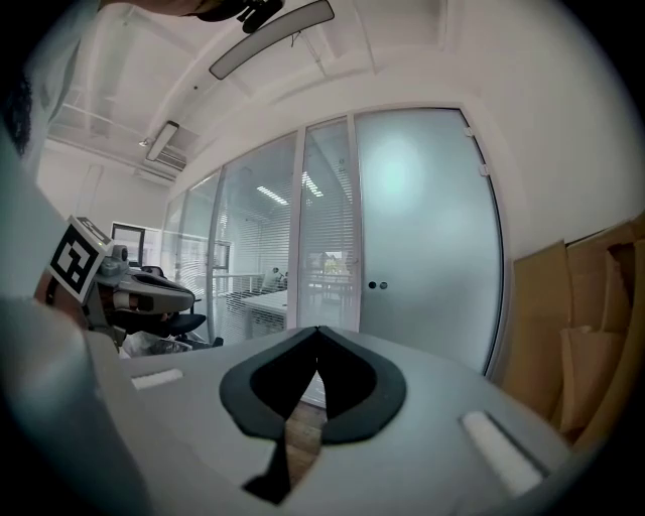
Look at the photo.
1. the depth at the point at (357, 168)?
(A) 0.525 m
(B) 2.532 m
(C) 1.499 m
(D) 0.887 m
(D)
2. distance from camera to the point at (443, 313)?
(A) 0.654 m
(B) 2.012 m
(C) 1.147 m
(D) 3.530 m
(A)
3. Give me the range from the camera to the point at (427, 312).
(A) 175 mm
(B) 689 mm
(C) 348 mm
(B)
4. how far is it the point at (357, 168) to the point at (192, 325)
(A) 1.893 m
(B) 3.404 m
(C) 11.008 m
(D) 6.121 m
(A)
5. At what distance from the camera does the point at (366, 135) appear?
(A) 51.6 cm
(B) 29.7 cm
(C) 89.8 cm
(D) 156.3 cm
(C)
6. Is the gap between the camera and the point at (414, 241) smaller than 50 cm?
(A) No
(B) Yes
(A)
